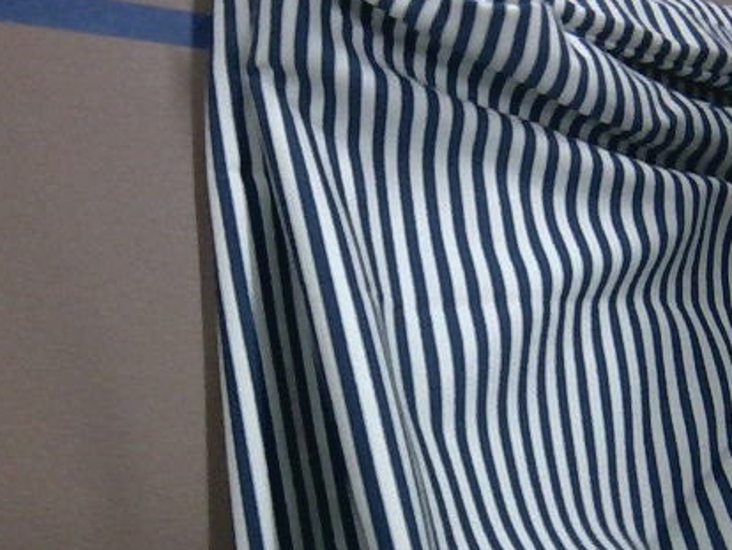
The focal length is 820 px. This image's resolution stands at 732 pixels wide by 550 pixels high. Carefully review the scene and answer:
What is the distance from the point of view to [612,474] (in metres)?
0.218

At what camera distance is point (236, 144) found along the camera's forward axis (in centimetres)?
19.9

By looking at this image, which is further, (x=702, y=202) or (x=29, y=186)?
(x=702, y=202)

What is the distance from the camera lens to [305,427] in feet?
0.610

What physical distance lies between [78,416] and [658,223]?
166 millimetres

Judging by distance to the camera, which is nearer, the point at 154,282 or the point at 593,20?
the point at 154,282

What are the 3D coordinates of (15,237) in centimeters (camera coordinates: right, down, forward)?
(-7.5, -0.8, 17.8)

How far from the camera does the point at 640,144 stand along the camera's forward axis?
9.67 inches

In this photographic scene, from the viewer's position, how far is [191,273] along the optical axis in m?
0.189

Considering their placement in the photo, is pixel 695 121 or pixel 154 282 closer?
pixel 154 282

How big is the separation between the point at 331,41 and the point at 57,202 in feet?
0.258

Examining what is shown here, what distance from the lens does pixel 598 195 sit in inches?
9.19

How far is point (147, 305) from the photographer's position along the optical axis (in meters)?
0.184

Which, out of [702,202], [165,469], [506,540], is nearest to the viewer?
[165,469]

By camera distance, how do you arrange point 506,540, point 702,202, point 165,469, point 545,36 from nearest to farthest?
point 165,469, point 506,540, point 545,36, point 702,202

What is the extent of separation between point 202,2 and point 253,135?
0.125ft

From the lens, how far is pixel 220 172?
19.6cm

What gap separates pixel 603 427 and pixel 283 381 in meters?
0.092

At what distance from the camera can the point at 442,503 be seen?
0.635 feet

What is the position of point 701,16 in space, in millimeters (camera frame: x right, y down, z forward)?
(107, -83, 266)

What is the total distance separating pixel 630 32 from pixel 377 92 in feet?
0.290

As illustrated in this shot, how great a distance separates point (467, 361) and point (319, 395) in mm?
40

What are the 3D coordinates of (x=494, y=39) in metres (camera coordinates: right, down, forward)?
(0.034, -0.062, 0.222)
